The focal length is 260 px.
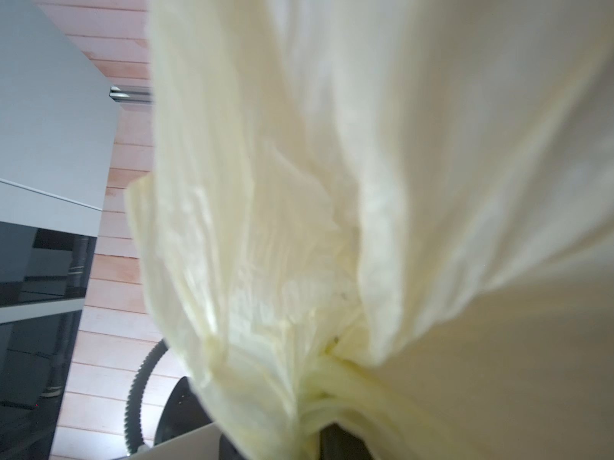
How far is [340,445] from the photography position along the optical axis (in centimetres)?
5.9

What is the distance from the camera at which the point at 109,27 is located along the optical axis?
22.41 inches

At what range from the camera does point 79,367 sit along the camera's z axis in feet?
2.279

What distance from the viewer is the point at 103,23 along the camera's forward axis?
0.559m

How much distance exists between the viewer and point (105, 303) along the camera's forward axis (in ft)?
2.347

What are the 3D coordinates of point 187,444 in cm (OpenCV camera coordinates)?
(-7.1, 11.9, 15.2)

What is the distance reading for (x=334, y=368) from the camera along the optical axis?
86mm

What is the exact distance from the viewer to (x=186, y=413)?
0.667ft

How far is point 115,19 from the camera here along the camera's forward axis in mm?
546

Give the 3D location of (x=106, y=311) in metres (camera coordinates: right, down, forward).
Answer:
(-0.563, 0.213, 0.712)

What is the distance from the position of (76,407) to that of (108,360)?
0.448 ft

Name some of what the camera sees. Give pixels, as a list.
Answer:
- pale-yellow plastic carrier bag [388,200]

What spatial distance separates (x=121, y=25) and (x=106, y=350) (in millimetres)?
768

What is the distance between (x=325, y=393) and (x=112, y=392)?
88.3 cm

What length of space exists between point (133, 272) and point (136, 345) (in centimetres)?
18.7
